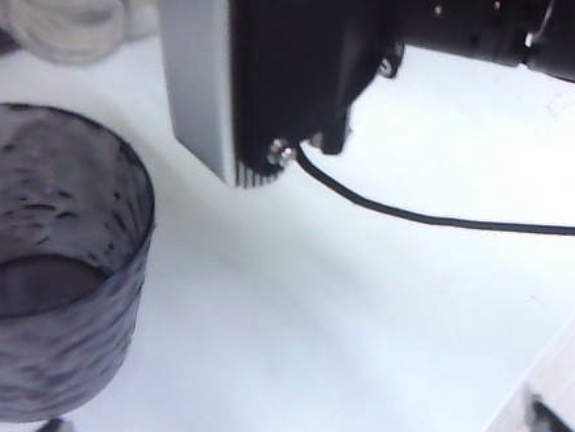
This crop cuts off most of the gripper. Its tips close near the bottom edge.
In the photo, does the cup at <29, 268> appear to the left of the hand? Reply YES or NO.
YES
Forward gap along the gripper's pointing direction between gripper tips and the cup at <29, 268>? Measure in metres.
0.15
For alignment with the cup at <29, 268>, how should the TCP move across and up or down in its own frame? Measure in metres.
0.13 to the left, 0.08 down
